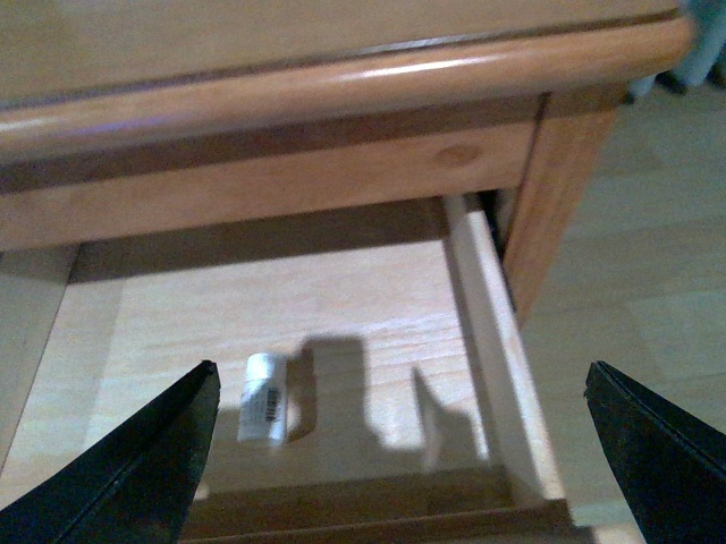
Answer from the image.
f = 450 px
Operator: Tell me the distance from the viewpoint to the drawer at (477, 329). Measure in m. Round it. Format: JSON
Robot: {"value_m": 0.32}
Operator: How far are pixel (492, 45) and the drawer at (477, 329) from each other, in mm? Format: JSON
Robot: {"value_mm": 194}
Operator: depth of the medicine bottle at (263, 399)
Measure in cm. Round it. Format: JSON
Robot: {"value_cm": 30}
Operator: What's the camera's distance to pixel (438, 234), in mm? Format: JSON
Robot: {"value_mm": 385}
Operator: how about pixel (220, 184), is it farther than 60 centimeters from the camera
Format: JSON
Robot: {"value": false}
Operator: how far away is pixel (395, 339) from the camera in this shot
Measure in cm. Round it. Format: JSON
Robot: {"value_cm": 34}
